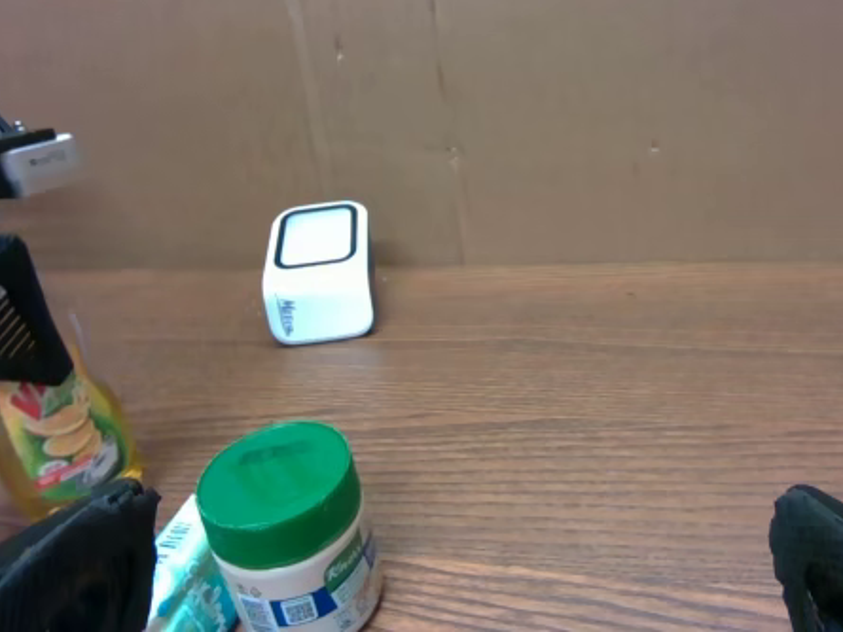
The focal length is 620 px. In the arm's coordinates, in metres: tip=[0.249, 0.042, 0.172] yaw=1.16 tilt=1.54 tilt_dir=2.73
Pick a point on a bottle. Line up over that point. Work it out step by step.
Bottle: pixel (50, 430)
Spot straight below the gripper: below the picture
Gap right in the picture ≈ -0.227 m
Gap up in the picture ≈ 0.171 m
Picture right, in the arm's axes = (cos(yaw), sin(yaw)) = (cos(1.16), sin(1.16)) = (0.399, 0.917)
Picture up, in the arm's axes = (-sin(yaw), cos(yaw)) = (-0.917, 0.399)
Move = gap right * picture right + gap up * picture up = -0.227 * (0.399, 0.917) + 0.171 * (-0.917, 0.399) = (-0.247, -0.140) m
Target = tip + move = (0.249, 0.042) + (-0.247, -0.140) = (0.002, -0.098) m
Distance to move = sqrt((-0.247)^2 + (-0.140)^2) = 0.284 m
Lined up to begin with (within 0.02 m)? 0.284 >= 0.02, so no
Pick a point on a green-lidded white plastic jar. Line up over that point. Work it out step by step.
Green-lidded white plastic jar: pixel (281, 496)
Spot straight below the gripper: below the picture
Gap right in the picture ≈ -0.092 m
Gap up in the picture ≈ 0.116 m
Picture right, in the arm's axes = (cos(yaw), sin(yaw)) = (cos(1.16), sin(1.16)) = (0.399, 0.917)
Picture up, in the arm's axes = (-sin(yaw), cos(yaw)) = (-0.917, 0.399)
Move = gap right * picture right + gap up * picture up = -0.092 * (0.399, 0.917) + 0.116 * (-0.917, 0.399) = (-0.143, -0.038) m
Target = tip + move = (0.249, 0.042) + (-0.143, -0.038) = (0.106, 0.004) m
Distance to move = sqrt((-0.143)^2 + (-0.038)^2) = 0.148 m
Lined up to begin with (within 0.02 m)? 0.148 >= 0.02, so no
